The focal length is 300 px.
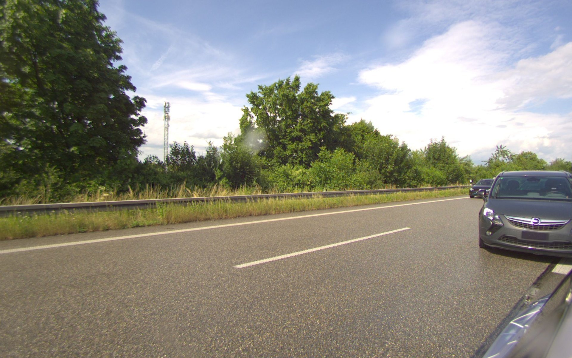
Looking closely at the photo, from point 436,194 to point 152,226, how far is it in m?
20.7

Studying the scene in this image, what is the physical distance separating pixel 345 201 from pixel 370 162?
1066 cm

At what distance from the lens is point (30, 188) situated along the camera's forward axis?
956 cm

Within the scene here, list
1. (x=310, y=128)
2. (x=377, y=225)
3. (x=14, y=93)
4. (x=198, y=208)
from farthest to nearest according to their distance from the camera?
(x=310, y=128), (x=14, y=93), (x=198, y=208), (x=377, y=225)

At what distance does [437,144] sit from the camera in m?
33.3

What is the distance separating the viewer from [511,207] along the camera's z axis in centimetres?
556

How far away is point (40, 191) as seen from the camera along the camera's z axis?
9.53 metres

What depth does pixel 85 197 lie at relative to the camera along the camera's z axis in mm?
10322

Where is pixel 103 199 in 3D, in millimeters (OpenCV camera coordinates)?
(-6372, 816, 10550)

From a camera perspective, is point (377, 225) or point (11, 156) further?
point (11, 156)

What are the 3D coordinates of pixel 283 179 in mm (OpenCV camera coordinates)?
(71, 204, 18088)

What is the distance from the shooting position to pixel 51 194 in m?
9.91

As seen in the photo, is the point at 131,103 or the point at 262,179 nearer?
the point at 131,103

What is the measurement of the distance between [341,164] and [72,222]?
15.3 metres

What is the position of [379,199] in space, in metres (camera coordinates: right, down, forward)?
(5.72, 1.36, 17.38)

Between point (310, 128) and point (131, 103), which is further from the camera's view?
point (310, 128)

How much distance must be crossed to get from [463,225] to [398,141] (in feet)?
60.4

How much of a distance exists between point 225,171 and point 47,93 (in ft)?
24.4

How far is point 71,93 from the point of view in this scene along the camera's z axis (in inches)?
462

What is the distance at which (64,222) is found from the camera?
7.73 meters

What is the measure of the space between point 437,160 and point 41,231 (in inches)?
1375

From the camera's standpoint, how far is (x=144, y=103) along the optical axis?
14.4m

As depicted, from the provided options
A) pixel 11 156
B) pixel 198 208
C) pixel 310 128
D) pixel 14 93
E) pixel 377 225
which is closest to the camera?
pixel 377 225
